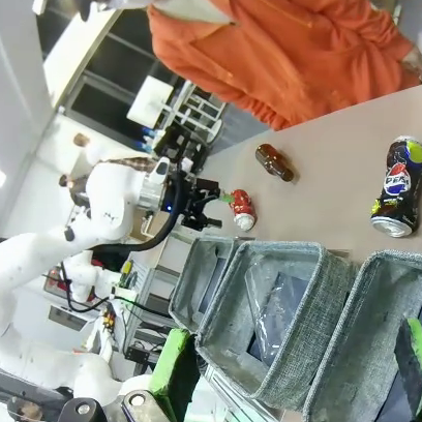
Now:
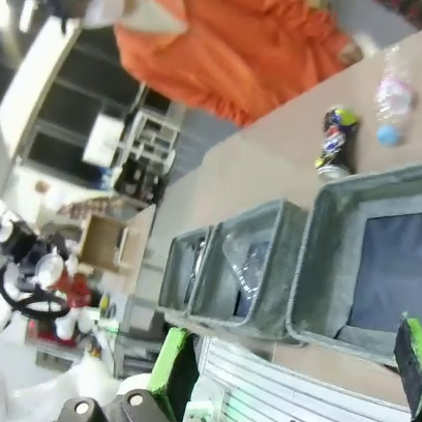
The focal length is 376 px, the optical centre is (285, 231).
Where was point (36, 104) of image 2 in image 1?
[85, 57]
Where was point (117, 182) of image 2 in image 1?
[158, 144]
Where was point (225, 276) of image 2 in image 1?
[244, 304]
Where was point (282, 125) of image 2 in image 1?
[336, 136]
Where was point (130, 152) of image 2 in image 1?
[176, 116]
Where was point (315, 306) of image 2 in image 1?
[341, 392]
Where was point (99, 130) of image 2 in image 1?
[147, 90]
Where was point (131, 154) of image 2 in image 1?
[177, 118]
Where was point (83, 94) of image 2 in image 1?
[135, 51]
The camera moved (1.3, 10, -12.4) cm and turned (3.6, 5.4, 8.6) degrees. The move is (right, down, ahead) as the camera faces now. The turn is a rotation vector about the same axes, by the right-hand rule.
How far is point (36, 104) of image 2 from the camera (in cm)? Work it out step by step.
In image 1: (85, 57)
Lens distortion: too large to triangulate
Depth ~ 484.0 cm
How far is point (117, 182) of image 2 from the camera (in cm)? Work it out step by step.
In image 1: (158, 144)
Lens distortion: too large to triangulate
Depth ~ 496.4 cm
